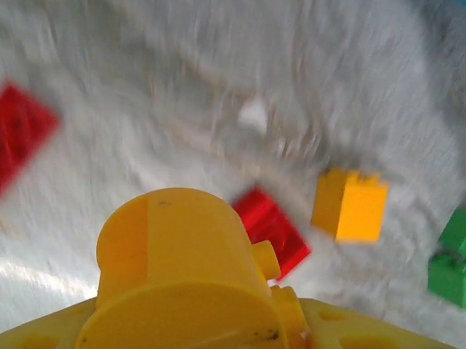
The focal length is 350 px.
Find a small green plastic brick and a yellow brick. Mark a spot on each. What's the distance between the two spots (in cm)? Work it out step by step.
Small green plastic brick: pixel (454, 280), depth ≈ 25.6 cm
Yellow brick: pixel (349, 208), depth ≈ 21.8 cm
Difference across the image ≈ 11.0 cm
Depth difference = 25.6 − 21.8 = 3.8 cm
Straight-line distance = √(difference across the image² + depth difference²) = √(11.0² + 3.8²) = 11.6 cm
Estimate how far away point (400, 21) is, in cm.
23.8
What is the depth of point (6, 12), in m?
0.19
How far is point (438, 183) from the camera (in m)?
0.27
